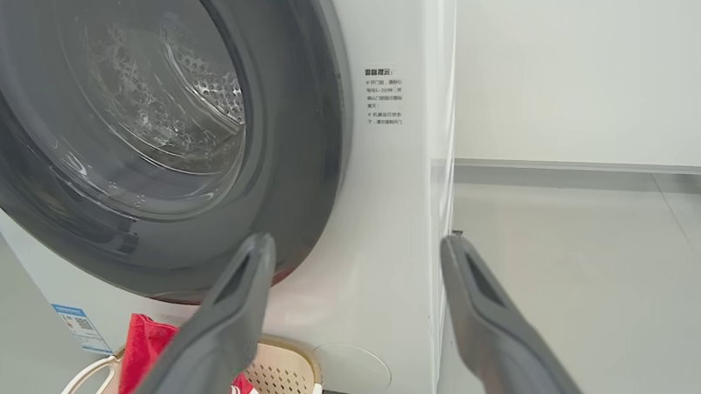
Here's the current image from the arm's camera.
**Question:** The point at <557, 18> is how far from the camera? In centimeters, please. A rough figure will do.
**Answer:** 80cm.

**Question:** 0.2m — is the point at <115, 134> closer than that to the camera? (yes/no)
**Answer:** No.

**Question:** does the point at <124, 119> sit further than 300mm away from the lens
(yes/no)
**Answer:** Yes.

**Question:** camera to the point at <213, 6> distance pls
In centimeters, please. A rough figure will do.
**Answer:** 31cm.

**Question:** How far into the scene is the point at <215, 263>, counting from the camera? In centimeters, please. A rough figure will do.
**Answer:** 42cm.

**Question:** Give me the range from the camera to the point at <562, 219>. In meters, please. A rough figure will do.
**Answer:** 0.91m.

